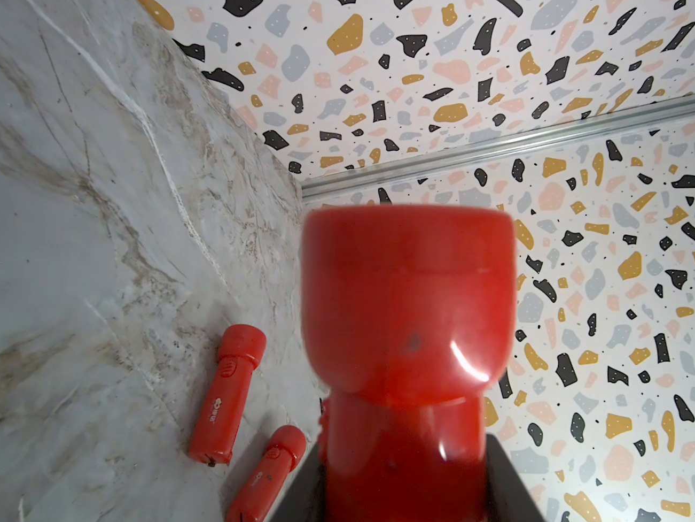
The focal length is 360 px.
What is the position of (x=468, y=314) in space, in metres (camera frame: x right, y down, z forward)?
(0.022, 0.009, 0.062)

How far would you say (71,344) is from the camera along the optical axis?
0.264 m

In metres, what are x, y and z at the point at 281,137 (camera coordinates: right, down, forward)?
(-0.111, -0.206, 0.659)

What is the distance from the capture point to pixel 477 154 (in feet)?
2.427

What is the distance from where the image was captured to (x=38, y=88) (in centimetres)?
27.1

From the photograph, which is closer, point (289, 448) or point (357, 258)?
point (357, 258)

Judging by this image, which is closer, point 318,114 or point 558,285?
point 318,114

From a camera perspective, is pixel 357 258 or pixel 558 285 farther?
pixel 558 285

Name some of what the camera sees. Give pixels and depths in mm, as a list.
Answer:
- held flashlight (406, 364): 63 mm

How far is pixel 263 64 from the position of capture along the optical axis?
19.95 inches

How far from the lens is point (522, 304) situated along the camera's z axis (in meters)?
0.695

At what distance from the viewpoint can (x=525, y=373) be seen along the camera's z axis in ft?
2.205

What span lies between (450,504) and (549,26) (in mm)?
605

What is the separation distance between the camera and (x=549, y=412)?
651 mm

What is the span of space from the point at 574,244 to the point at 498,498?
2.518ft

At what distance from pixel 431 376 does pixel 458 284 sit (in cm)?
1.6

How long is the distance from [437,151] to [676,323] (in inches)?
22.90

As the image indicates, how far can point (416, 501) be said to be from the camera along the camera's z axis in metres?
0.067
